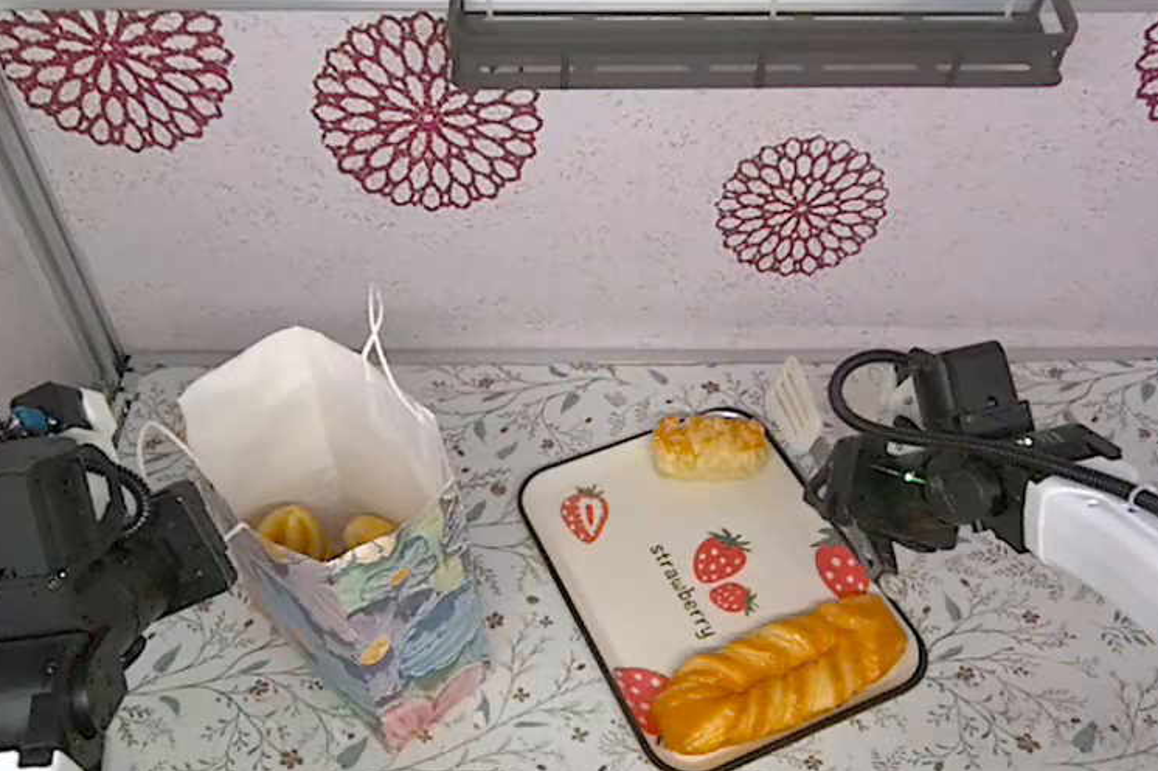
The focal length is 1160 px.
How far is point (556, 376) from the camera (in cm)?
123.6
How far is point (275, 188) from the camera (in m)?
1.119
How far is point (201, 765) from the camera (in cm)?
95.1
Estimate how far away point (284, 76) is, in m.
1.031
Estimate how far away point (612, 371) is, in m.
1.241
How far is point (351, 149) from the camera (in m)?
1.087
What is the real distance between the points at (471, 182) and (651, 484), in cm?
34.2
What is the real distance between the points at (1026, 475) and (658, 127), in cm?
55.1
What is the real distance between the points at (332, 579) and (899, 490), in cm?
40.3
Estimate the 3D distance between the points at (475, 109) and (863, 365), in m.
0.450
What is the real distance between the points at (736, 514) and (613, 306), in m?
0.289
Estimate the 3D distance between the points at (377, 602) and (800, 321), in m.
0.648
